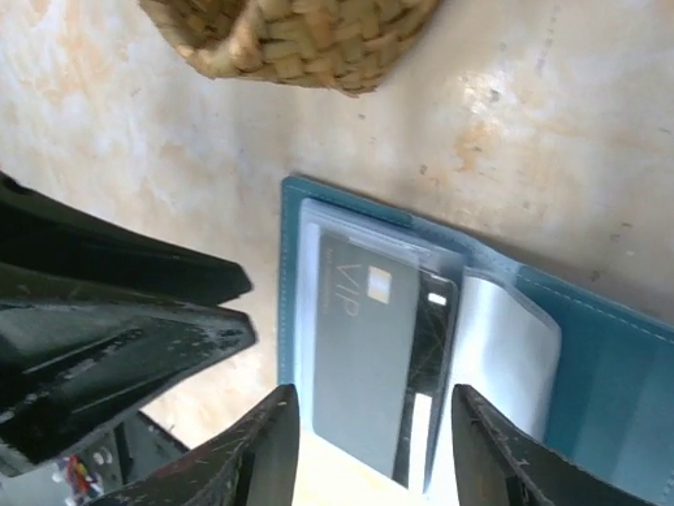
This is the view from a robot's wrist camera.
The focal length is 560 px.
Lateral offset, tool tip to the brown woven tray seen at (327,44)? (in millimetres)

left 11

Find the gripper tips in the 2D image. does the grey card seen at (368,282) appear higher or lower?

higher

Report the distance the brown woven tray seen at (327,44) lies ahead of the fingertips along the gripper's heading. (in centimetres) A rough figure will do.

5

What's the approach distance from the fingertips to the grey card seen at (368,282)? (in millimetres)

48

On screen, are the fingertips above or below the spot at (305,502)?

above

